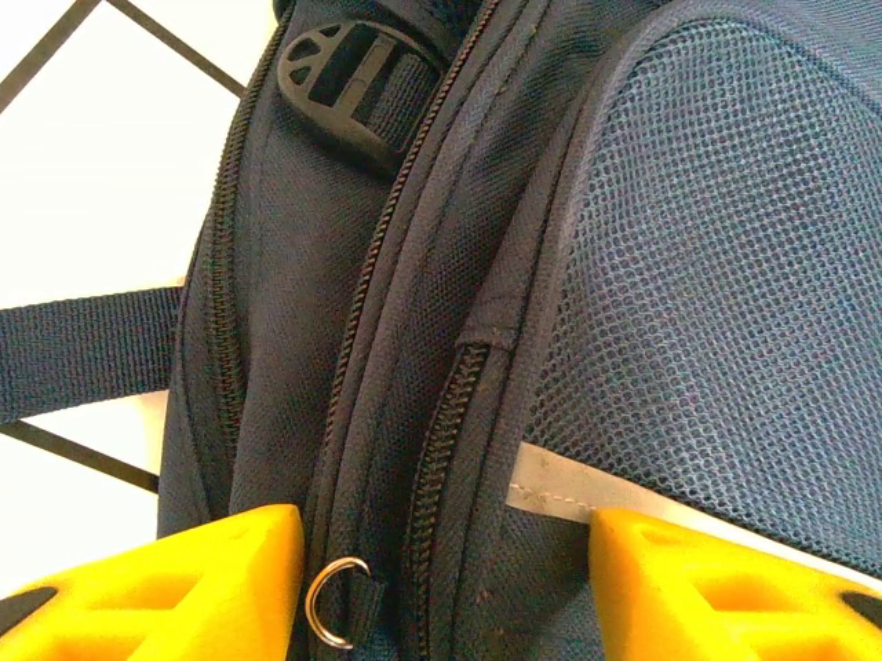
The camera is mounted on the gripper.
Is pulling the strap seen at (75, 351) to the right in the photo a way to move it away from the zip seen at (443, 437)? Answer: No.
In a horizontally flipped copy of this photo, is the strap seen at (75, 351) to the left or right of the zip seen at (443, 437)? Answer: Right.
